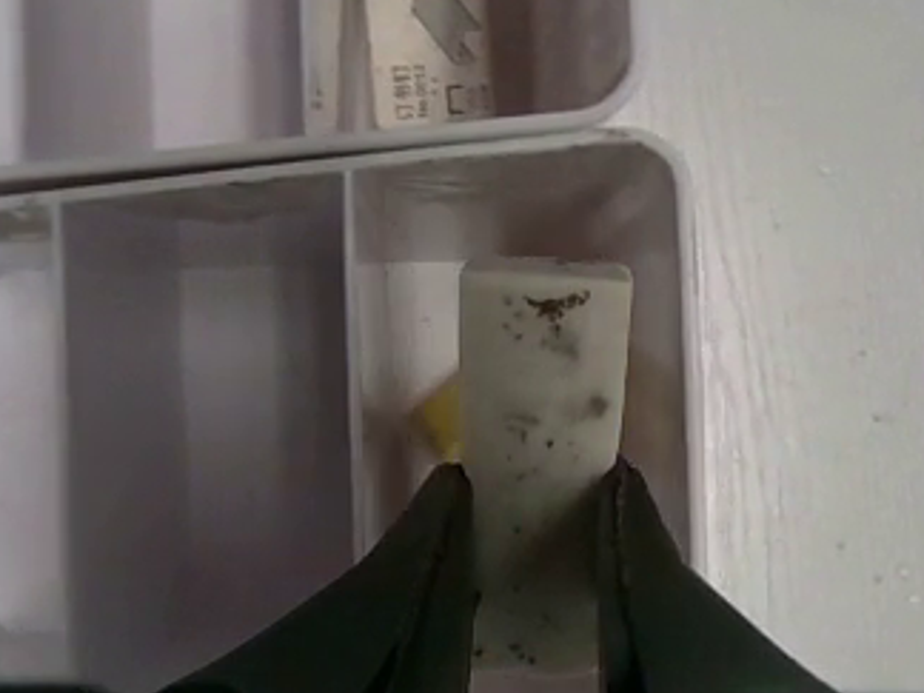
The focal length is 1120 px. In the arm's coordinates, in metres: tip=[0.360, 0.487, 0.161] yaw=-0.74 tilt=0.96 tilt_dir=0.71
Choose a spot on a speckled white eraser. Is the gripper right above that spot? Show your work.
Speckled white eraser: pixel (534, 423)
Spot straight below the gripper: (544, 491)
Offset right in the image ≈ -0.002 m
Offset up in the image ≈ 0.009 m
Image right, in the arm's axes = (cos(yaw), sin(yaw)) = (cos(-0.74), sin(-0.74)) = (0.738, -0.674)
Image up, in the arm's axes = (-sin(yaw), cos(yaw)) = (0.674, 0.738)
Move = offset right × image right + offset up × image up = -0.002 × (0.738, -0.674) + 0.009 × (0.674, 0.738) = (0.005, 0.008) m
Goal = tip + move = (0.360, 0.487) + (0.005, 0.008) = (0.365, 0.495) m
Length of the move = √(0.005² + 0.008²) = 0.009 m
Lined up (within 0.02 m)? 0.009 < 0.02, so yes
